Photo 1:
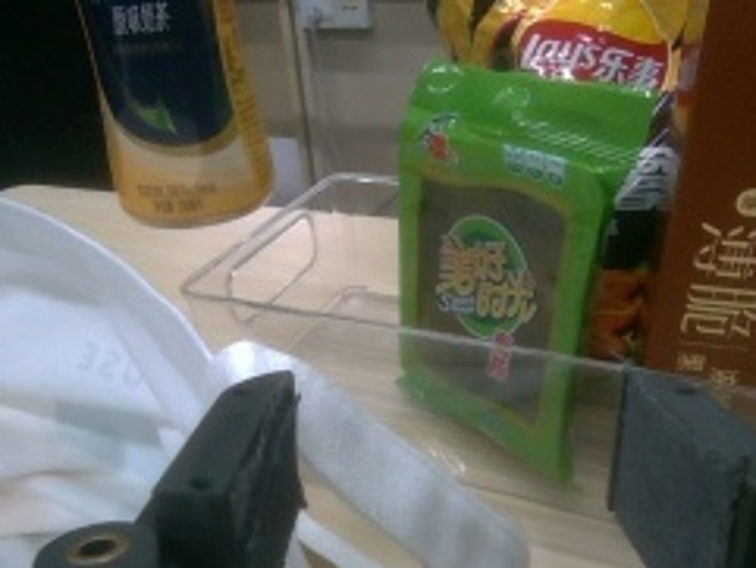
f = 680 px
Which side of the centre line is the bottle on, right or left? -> Left.
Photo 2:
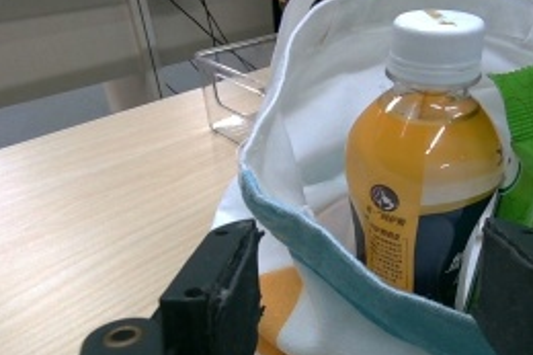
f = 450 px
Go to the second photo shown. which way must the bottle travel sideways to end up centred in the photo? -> Left.
